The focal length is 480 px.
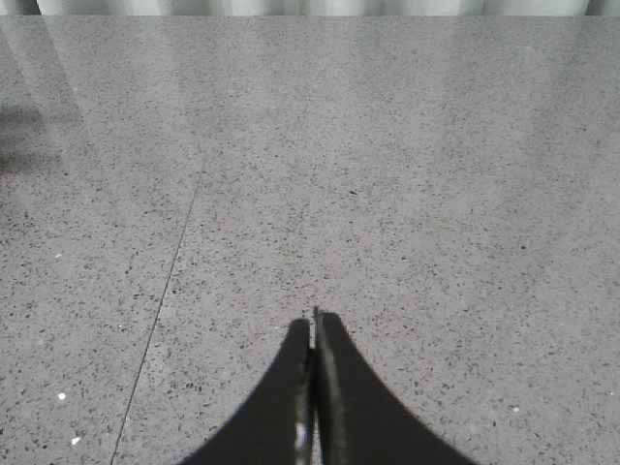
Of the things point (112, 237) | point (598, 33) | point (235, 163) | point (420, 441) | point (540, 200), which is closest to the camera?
point (420, 441)

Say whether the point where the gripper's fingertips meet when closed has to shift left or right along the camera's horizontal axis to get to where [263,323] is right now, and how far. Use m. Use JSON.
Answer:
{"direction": "left", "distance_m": 0.029}

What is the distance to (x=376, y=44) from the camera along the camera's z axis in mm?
572

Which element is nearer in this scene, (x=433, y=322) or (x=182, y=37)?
(x=433, y=322)

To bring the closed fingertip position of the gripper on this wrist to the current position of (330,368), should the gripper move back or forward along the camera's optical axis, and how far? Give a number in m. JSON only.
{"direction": "back", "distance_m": 0.029}

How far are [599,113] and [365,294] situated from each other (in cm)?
32.1

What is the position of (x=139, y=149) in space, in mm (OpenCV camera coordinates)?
(-146, -62, 417)

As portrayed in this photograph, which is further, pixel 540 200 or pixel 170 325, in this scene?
pixel 540 200

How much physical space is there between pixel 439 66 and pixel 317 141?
0.200 meters

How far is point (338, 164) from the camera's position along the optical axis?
40.0 cm

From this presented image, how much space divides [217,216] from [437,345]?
0.178 m

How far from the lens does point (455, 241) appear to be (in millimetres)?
334

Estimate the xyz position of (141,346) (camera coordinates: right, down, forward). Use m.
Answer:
(-0.094, 0.072, 0.275)

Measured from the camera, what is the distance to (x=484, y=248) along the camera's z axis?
12.96 inches

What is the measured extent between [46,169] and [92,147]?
4.1 cm

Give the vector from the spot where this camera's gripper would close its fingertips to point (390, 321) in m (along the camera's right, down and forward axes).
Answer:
(0.047, 0.028, 0.169)

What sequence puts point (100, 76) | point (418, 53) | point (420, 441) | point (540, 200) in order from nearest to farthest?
point (420, 441), point (540, 200), point (100, 76), point (418, 53)

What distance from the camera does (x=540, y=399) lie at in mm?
251

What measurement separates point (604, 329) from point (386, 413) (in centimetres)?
26.6

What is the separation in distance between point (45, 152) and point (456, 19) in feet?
1.673

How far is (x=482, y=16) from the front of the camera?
627mm

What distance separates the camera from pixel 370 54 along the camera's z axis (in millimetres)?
551

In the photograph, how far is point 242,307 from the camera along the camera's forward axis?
0.965 feet

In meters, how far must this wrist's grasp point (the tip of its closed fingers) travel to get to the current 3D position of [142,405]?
0.171

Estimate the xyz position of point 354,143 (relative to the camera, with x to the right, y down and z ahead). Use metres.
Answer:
(0.042, -0.069, 0.422)

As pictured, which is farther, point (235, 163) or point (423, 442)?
point (235, 163)

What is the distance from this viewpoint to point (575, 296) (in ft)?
0.982
